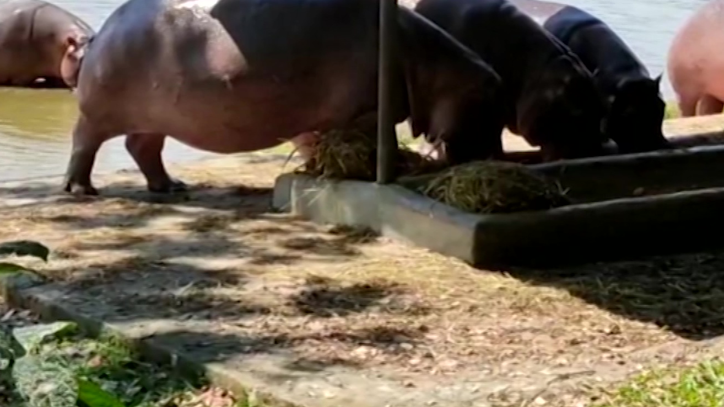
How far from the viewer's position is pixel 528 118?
7.18 metres

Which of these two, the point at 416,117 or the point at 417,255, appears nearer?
the point at 417,255

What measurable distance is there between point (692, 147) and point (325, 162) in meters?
1.98

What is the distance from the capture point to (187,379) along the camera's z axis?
13.3 feet

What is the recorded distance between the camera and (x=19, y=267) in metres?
1.97

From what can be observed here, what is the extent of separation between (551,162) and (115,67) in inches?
78.4

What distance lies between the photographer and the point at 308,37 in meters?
6.48

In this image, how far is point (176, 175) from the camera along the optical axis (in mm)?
7509

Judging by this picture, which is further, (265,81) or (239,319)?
(265,81)

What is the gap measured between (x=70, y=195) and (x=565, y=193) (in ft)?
7.67

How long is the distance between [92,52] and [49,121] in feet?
15.8

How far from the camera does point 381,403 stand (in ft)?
12.1

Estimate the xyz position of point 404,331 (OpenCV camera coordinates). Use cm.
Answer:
(12, 38, 451)

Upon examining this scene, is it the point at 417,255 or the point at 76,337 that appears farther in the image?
the point at 417,255

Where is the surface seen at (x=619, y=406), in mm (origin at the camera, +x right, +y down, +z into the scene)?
(609, 479, 3617)

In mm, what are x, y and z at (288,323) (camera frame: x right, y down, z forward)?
(-220, 360, 4592)

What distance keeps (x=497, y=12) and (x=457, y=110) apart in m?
1.08

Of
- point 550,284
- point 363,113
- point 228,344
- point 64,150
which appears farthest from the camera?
point 64,150

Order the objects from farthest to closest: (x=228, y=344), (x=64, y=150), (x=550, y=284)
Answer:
(x=64, y=150) → (x=550, y=284) → (x=228, y=344)

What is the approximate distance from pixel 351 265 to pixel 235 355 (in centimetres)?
128

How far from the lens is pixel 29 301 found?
4.89 m

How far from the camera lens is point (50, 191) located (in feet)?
23.2

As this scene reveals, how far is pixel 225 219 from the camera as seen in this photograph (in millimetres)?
6243
